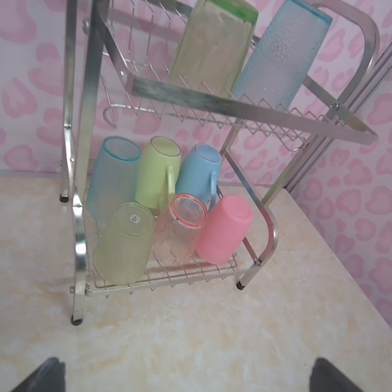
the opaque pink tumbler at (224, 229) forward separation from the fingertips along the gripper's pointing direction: 30 centimeters.
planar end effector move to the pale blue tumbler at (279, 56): 12 centimeters to the right and 12 centimeters up.
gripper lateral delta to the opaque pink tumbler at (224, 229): 7 centimeters to the right.
